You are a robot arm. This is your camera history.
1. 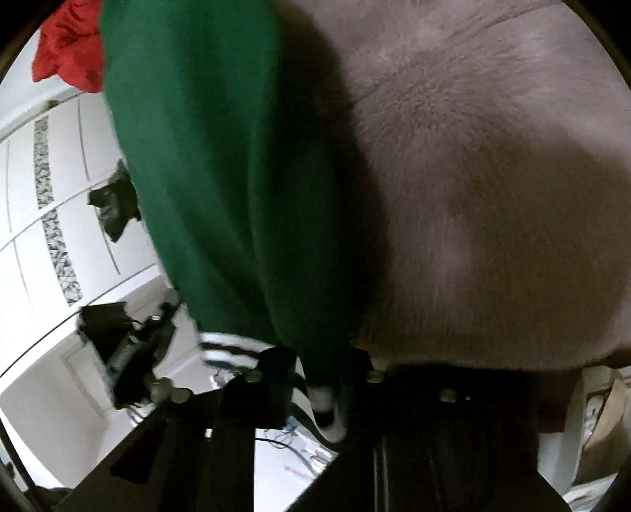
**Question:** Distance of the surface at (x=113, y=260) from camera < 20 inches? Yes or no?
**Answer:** no

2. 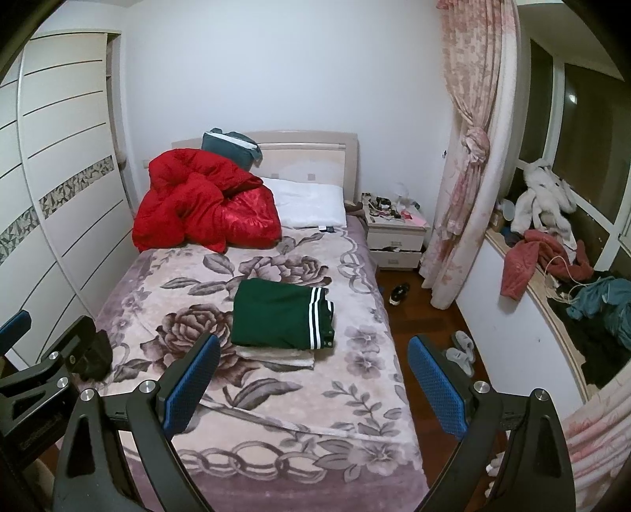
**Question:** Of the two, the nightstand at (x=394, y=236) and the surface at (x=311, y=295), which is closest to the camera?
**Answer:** the surface at (x=311, y=295)

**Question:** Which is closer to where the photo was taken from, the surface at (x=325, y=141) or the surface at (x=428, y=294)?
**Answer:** the surface at (x=325, y=141)

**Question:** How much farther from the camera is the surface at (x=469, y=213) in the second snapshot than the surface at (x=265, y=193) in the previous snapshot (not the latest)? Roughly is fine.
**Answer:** 55 inches

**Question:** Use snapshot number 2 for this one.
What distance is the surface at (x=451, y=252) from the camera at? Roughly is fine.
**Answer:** 71 inches

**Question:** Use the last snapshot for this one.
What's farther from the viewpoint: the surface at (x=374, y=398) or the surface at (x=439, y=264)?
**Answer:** the surface at (x=439, y=264)

